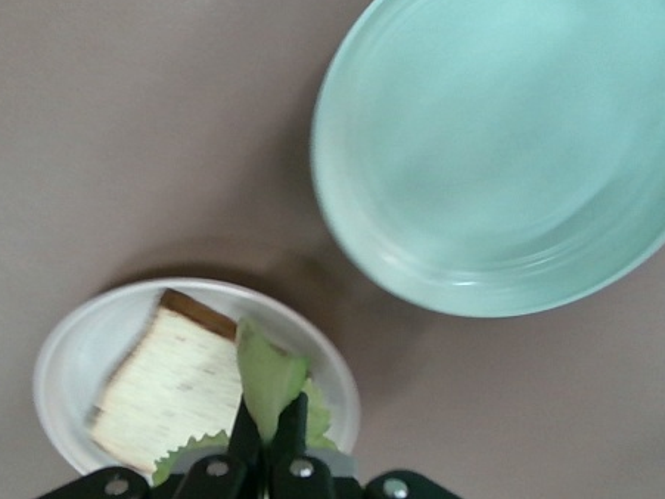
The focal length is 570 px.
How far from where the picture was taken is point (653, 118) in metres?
0.287

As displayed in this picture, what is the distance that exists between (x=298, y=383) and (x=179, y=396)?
0.793ft

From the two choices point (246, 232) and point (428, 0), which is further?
point (246, 232)

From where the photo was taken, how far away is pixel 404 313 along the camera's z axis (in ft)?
1.160

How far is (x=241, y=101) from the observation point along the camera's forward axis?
0.287 m

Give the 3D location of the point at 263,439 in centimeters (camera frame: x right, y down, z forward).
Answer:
(-1.7, 4.5, 13.8)

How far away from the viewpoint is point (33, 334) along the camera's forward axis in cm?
35.8

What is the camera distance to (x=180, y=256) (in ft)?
1.088

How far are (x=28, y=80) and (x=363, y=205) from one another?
18.4cm

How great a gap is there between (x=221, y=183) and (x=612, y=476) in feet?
1.156

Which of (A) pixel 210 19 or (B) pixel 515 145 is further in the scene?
(B) pixel 515 145

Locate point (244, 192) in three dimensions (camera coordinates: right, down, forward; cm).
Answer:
(-4.9, -3.1, 31.2)

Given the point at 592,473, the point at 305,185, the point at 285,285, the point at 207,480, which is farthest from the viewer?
the point at 592,473

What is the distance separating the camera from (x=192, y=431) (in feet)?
1.245

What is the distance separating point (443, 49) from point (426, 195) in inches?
3.01

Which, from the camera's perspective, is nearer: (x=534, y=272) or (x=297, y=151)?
(x=297, y=151)

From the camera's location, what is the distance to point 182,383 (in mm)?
358

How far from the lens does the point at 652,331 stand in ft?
1.196

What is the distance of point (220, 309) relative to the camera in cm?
34.0

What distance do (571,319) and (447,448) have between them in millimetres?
128

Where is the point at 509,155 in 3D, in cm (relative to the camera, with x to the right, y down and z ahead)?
(9.2, -4.9, 29.9)

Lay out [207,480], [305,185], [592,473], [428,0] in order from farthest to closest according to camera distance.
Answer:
1. [592,473]
2. [305,185]
3. [428,0]
4. [207,480]

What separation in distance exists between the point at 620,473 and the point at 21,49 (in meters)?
0.474
